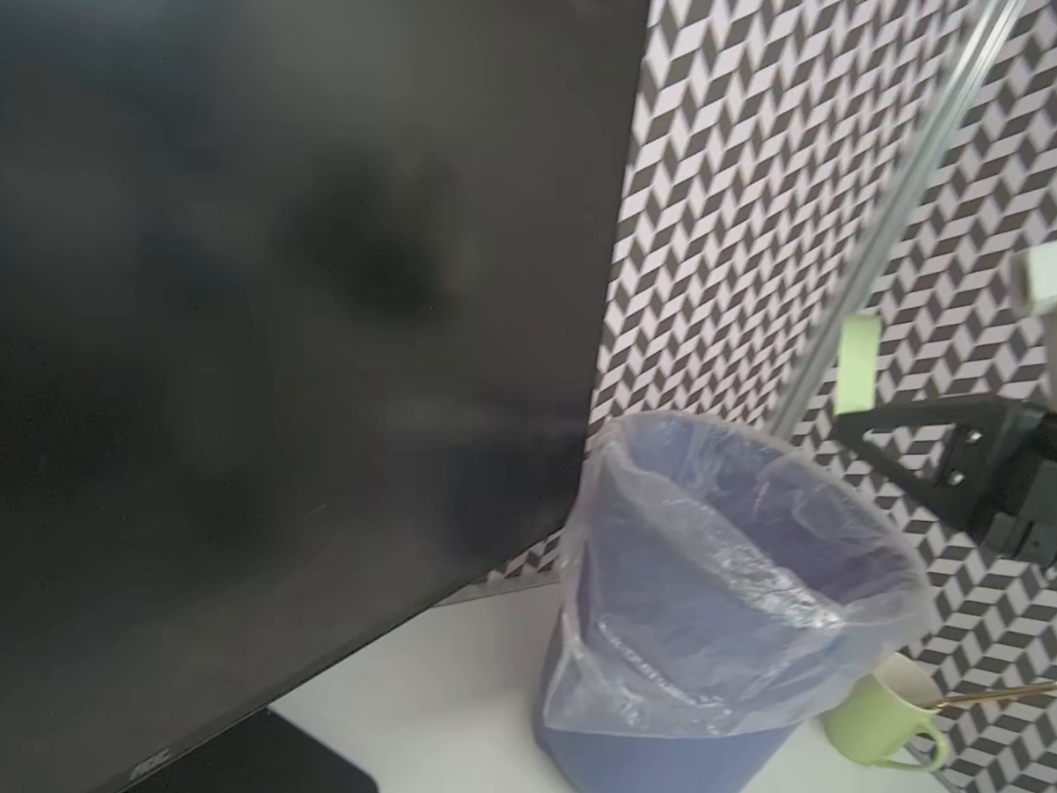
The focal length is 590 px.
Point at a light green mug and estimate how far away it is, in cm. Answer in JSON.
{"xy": [879, 716], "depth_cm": 59.2}
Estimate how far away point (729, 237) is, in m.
0.620
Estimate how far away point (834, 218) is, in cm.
70.7
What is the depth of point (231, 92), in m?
0.186
